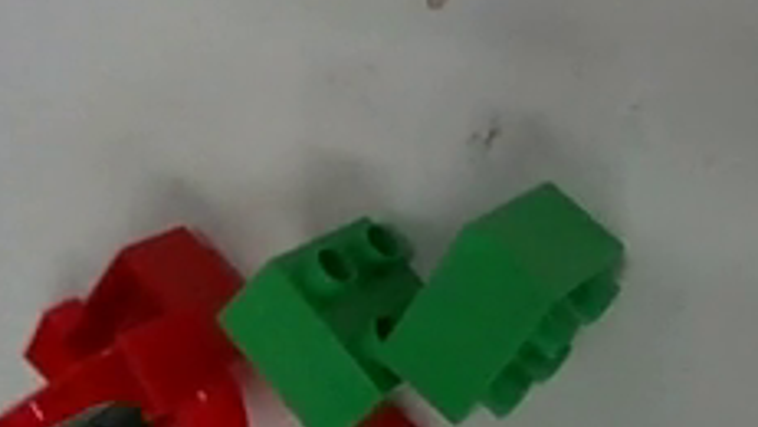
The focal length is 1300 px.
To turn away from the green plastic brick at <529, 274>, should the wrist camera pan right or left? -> left
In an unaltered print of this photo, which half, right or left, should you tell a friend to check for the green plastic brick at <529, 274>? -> right
